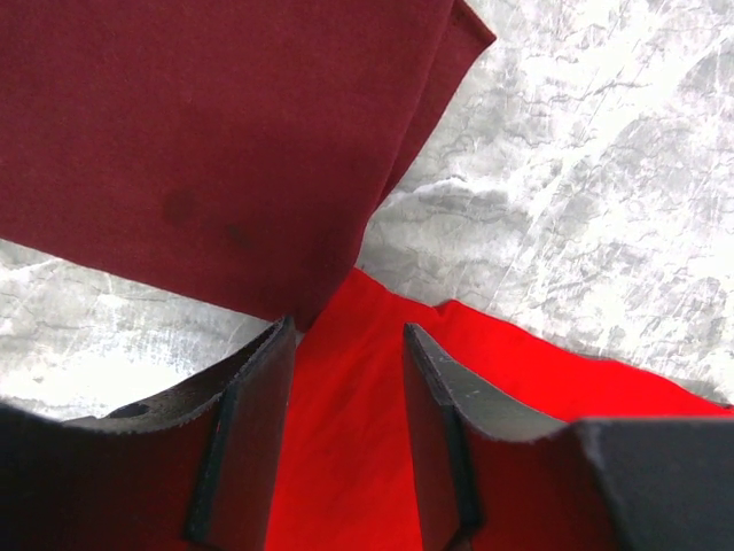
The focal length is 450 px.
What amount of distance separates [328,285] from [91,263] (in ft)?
0.24

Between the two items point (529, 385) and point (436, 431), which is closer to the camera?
point (436, 431)

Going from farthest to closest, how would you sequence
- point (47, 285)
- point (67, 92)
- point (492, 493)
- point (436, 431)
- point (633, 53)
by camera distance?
point (633, 53) → point (47, 285) → point (67, 92) → point (436, 431) → point (492, 493)

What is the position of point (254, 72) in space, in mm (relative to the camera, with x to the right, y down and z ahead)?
(-34, -63, 136)

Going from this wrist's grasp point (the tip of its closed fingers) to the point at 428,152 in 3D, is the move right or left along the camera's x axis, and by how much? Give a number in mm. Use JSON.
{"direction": "right", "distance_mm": 31}

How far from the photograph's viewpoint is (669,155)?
0.672 ft

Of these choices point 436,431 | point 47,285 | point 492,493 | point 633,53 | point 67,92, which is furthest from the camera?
point 633,53

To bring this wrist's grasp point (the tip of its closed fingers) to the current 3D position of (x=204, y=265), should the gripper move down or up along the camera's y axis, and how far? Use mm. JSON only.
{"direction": "up", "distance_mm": 22}

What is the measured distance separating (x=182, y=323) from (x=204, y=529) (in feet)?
0.34

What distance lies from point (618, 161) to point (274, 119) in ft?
0.51

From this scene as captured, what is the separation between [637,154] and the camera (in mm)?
201

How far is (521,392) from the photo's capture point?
198 millimetres

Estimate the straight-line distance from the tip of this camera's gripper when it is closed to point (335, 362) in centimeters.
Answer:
3.2

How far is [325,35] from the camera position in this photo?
0.14 meters

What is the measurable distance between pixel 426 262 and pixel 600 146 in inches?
3.72

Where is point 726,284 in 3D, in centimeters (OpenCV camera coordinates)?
(18.2, 0.3, 22.3)

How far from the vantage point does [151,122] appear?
0.428 feet

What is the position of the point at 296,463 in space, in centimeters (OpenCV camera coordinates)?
(-2.8, 7.5, 18.2)

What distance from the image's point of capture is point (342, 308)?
0.17 metres

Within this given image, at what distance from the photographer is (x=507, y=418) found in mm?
73

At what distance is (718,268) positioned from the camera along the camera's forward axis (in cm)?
22.1

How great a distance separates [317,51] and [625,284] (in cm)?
17.1

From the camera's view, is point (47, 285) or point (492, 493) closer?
point (492, 493)

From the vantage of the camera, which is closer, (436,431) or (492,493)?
(492,493)

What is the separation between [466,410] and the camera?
0.254 feet

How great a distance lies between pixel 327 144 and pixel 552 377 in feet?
0.47

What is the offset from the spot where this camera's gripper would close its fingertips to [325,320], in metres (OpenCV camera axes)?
(-0.010, -0.001, 0.024)
